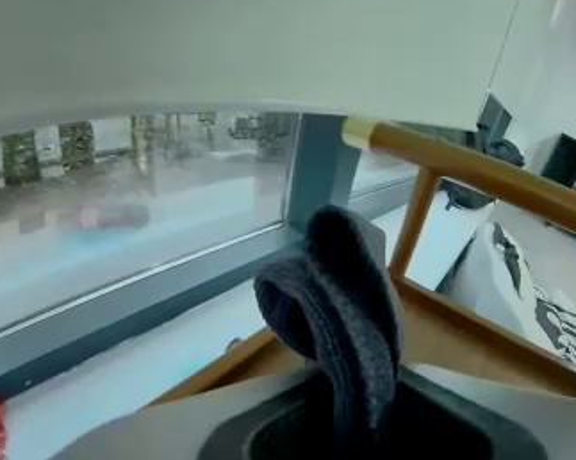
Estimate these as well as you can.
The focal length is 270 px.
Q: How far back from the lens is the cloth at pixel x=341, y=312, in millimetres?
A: 76 millimetres
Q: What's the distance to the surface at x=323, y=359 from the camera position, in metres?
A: 0.077 metres
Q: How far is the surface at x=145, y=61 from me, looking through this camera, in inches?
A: 8.1 inches
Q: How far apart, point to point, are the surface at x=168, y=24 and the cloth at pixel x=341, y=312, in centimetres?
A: 26.3 centimetres
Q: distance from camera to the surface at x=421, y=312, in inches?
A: 8.2 inches
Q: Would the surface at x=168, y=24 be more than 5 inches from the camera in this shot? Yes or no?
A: Yes
